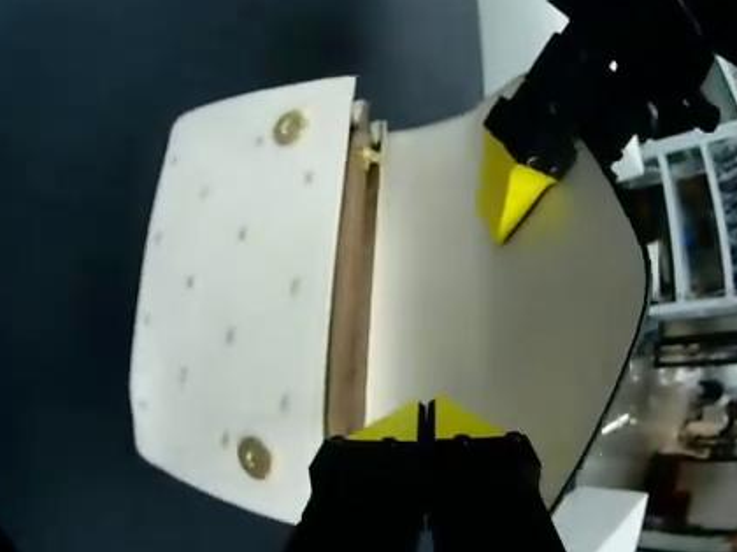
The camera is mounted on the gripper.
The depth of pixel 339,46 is 338 millimeters.
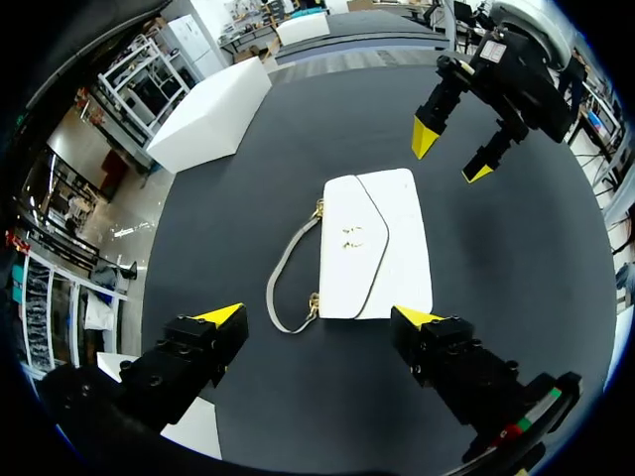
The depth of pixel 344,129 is 426 millimeters.
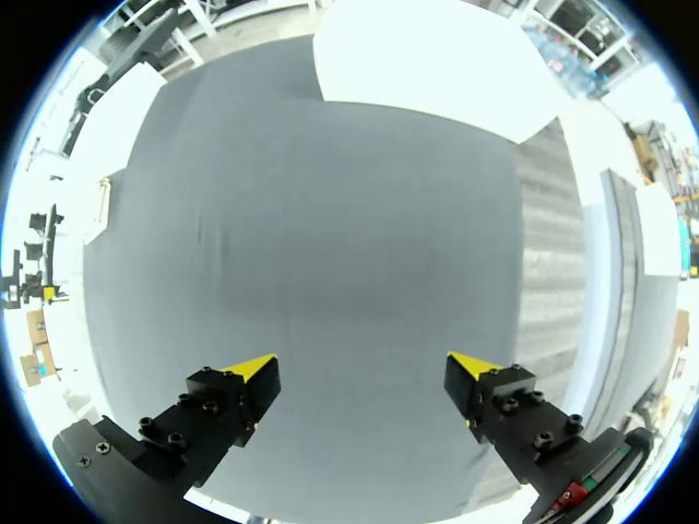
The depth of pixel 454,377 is 100 millimeters.
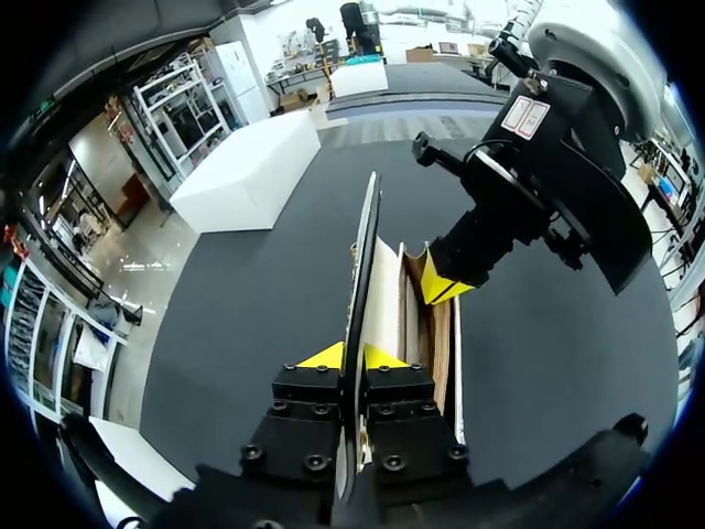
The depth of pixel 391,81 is 1271 millimeters.
